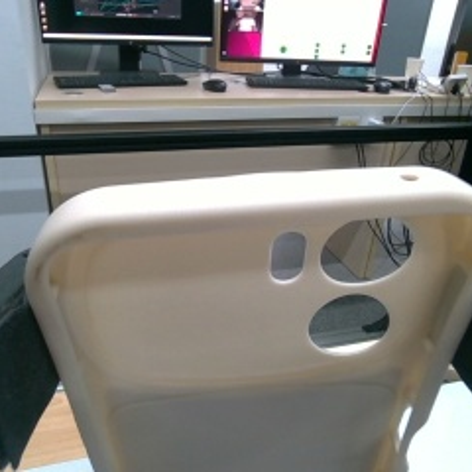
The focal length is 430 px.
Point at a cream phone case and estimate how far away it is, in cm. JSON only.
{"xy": [264, 325], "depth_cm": 8.3}
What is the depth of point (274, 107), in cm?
133.6
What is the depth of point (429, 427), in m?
0.40
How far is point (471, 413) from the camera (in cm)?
41.3
